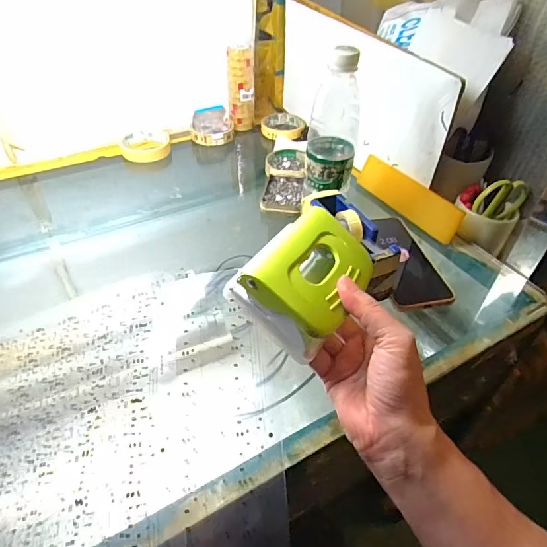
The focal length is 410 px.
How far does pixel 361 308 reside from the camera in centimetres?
27.9

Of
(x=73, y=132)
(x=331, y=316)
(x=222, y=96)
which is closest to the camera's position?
(x=331, y=316)

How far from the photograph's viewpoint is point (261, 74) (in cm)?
86.0

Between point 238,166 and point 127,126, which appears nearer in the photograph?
point 127,126

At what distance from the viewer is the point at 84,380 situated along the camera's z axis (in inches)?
11.31

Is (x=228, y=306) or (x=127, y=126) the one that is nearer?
(x=228, y=306)

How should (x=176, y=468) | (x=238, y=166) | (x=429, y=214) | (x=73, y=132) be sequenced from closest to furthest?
(x=176, y=468) → (x=429, y=214) → (x=73, y=132) → (x=238, y=166)

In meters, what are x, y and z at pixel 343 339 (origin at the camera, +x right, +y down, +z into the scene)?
(0.055, 0.053, 0.328)

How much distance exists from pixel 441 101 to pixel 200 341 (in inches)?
17.37

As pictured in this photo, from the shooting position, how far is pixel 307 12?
71.7 centimetres

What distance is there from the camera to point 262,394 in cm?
26.7

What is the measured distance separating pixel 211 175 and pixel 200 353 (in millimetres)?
689

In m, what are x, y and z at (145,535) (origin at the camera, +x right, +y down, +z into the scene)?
(-0.071, 0.146, 0.230)

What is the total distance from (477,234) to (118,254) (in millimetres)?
632

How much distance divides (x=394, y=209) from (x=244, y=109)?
37.3cm

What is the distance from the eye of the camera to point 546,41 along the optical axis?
0.514 metres

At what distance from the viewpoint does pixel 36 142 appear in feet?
2.280

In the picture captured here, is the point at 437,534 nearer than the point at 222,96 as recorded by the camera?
Yes

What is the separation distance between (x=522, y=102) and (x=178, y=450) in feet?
1.999

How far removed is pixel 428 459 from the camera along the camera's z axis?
26.2 centimetres

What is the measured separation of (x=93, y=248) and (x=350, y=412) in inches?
27.86

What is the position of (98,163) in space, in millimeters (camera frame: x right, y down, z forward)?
(-324, -204, 765)

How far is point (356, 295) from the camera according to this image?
28.4 cm
